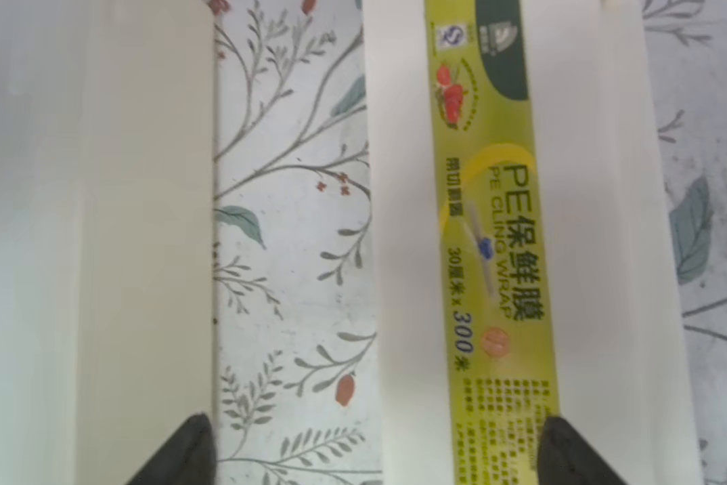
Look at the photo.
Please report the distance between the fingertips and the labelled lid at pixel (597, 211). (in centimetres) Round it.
approximately 8 centimetres
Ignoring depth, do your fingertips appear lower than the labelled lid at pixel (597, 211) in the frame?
yes
